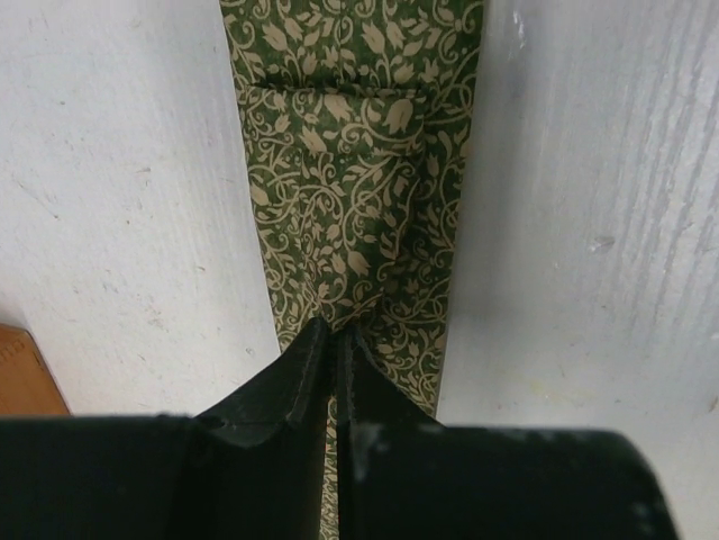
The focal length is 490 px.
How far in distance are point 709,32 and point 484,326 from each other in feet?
0.28

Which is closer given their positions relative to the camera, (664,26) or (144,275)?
(664,26)

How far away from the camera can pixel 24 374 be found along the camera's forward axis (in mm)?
246

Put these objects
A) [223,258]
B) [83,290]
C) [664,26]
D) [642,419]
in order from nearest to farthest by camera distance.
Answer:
[664,26] → [642,419] → [223,258] → [83,290]

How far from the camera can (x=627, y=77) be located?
4.03 inches

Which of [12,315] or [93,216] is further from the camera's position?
[12,315]

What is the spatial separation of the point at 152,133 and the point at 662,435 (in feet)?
0.59

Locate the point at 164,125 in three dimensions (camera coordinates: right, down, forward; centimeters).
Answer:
(-6.1, -4.5, 15.0)

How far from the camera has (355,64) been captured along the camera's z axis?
0.383 feet

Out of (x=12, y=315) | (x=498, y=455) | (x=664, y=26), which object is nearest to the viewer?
(x=498, y=455)

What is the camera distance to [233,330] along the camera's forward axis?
0.19 m

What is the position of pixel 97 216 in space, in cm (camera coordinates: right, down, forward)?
(-10.0, -2.0, 18.3)

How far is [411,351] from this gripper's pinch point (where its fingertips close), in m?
0.03

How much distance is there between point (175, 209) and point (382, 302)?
79mm

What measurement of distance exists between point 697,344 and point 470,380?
2.49 inches

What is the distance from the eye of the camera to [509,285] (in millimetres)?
137

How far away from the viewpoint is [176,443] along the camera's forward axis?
3.3cm

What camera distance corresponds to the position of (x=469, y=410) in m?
0.17

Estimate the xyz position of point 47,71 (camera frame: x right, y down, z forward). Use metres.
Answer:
(-0.102, -0.065, 0.156)

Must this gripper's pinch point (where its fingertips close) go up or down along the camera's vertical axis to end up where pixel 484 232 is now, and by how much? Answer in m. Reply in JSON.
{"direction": "up", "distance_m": 0.029}

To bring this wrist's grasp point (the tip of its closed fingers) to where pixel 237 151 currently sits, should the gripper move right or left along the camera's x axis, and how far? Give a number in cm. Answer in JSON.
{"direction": "left", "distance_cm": 2.9}

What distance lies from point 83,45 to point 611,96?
14.7 cm

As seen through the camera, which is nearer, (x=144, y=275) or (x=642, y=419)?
(x=642, y=419)

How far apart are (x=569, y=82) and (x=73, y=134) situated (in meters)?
0.16

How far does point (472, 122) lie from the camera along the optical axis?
118 mm

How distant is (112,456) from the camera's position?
3.1cm

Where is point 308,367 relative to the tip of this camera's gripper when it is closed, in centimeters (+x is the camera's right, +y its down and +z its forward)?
(-0.3, 0.2, -4.8)
